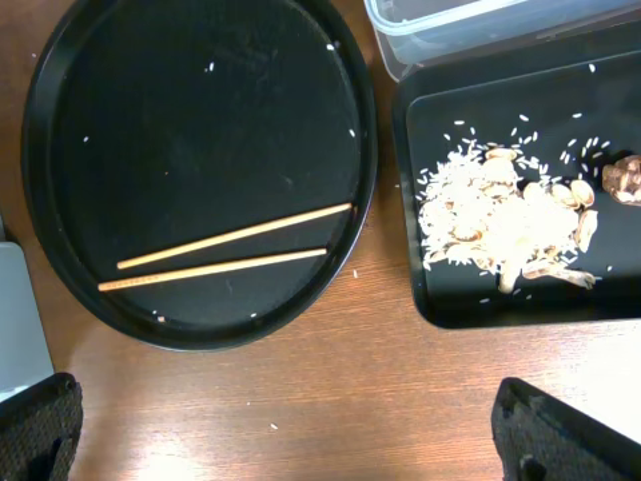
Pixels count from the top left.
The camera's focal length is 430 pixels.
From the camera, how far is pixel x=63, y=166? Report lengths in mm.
about 432 millimetres
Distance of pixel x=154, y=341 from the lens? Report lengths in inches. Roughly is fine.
about 16 inches
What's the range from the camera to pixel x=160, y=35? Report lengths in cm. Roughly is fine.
about 40 centimetres
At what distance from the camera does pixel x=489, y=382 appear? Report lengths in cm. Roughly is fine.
about 36 centimetres
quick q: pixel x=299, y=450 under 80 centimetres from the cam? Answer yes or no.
yes
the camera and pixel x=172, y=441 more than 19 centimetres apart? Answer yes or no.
yes
